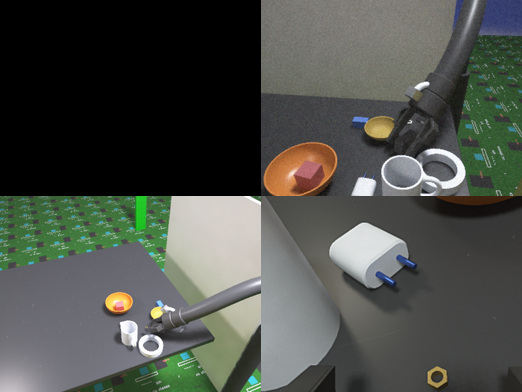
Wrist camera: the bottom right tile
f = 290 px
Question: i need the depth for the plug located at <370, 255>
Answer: Approx. 0.189 metres

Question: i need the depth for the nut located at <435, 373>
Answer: Approx. 0.146 metres

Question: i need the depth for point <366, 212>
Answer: Approx. 0.271 metres

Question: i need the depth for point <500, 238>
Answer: Approx. 0.201 metres

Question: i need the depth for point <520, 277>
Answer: Approx. 0.174 metres

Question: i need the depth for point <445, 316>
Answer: Approx. 0.170 metres

